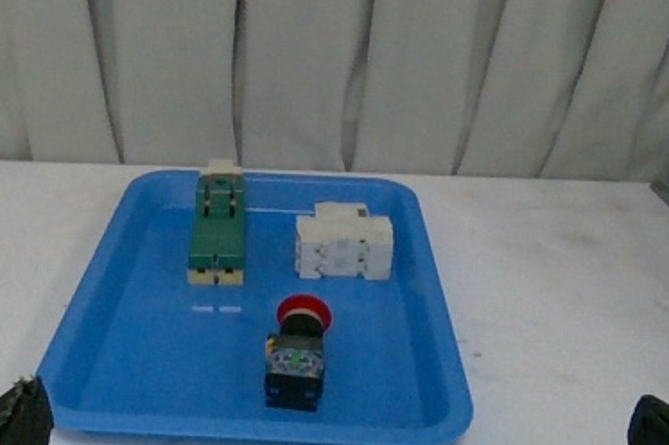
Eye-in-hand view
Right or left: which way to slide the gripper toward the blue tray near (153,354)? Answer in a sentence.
To reach the blue tray near (153,354), the hand has to go left.
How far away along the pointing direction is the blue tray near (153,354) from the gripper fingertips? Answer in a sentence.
In the pointing direction, the distance still to close between the jaws and the blue tray near (153,354) is 31.3 centimetres.
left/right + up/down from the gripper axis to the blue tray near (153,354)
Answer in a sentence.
To center the blue tray near (153,354) on the tool axis, the gripper moves 8.4 centimetres left and 24.9 centimetres down.
